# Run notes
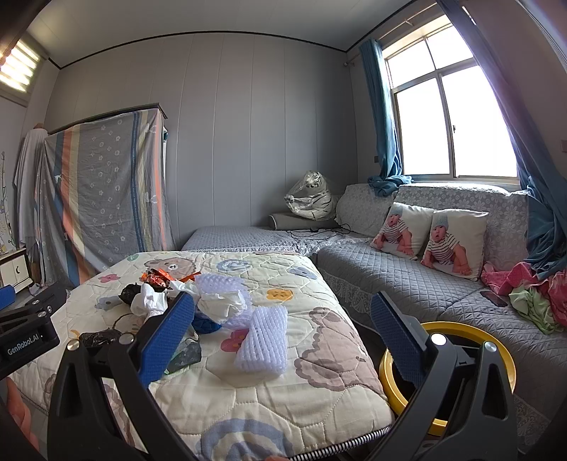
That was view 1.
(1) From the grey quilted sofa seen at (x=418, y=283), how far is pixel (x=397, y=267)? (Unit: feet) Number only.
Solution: 0.8
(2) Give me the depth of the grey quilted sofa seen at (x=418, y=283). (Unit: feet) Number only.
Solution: 2.5
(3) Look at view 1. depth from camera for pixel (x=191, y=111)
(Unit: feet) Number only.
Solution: 6.5
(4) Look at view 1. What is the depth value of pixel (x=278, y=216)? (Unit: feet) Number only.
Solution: 7.1
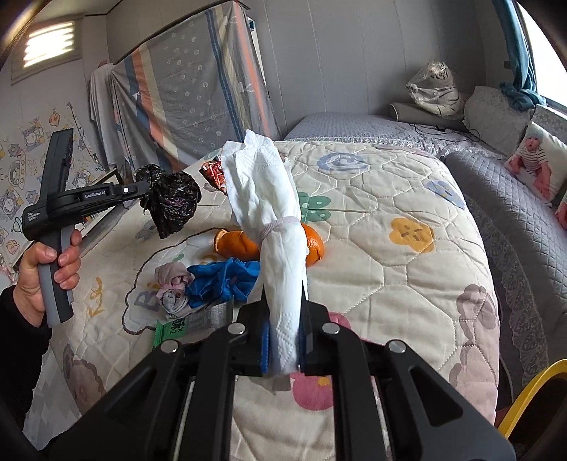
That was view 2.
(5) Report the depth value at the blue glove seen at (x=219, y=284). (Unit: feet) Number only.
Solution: 0.6
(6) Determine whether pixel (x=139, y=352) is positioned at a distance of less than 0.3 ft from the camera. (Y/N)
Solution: N
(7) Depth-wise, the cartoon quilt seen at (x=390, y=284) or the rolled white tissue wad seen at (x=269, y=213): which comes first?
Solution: rolled white tissue wad
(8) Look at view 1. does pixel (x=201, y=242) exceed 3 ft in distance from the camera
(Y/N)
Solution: Y
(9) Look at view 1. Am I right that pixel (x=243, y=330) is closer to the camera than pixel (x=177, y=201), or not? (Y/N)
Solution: Y
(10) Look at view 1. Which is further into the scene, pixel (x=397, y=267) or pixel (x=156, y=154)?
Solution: pixel (x=156, y=154)
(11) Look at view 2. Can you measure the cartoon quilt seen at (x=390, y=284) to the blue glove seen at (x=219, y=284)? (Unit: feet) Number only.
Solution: 0.5
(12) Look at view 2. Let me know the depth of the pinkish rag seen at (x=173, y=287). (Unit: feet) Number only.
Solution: 0.7
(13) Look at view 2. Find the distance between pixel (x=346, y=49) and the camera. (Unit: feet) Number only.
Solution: 4.5
